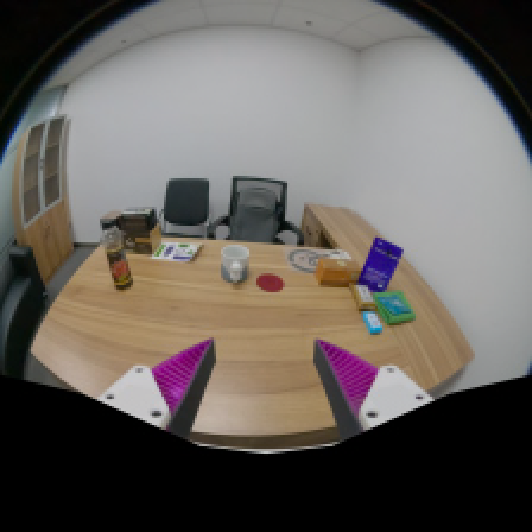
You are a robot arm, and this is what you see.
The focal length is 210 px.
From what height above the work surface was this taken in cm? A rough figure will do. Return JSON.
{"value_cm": 43}
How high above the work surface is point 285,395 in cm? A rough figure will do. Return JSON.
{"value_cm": 0}
